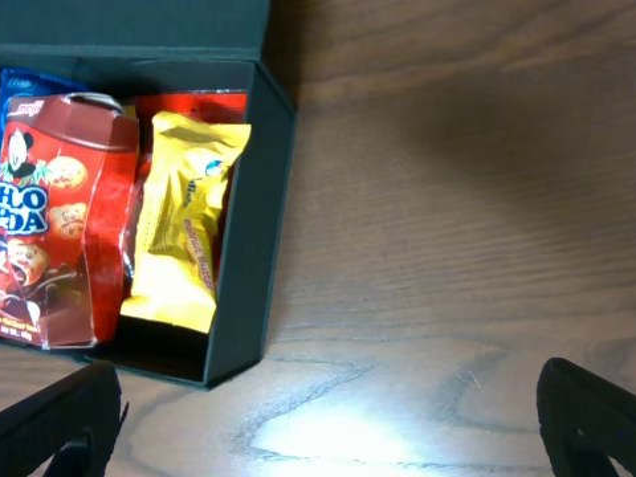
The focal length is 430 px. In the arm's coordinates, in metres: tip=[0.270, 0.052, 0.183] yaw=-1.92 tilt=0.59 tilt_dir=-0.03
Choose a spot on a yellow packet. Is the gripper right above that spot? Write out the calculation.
Yellow packet: pixel (198, 147)
Spot straight below the gripper: (384, 327)
Gap right in the image ≈ -0.094 m
Gap up in the image ≈ 0.101 m
Image right, in the arm's axes = (cos(yaw), sin(yaw)) = (cos(-1.92), sin(-1.92)) = (-0.342, -0.940)
Image up, in the arm's axes = (-sin(yaw), cos(yaw)) = (0.940, -0.342)
Move = gap right · image right + gap up · image up = -0.094 · (-0.342, -0.940) + 0.101 · (0.940, -0.342) = (0.127, 0.054) m
New position = tip + move = (0.270, 0.052) + (0.127, 0.054) = (0.397, 0.106) m
Distance to move = √(0.127² + 0.054²) = 0.138 m
Lined up (within 0.02 m)? 0.138 ≥ 0.02, so no
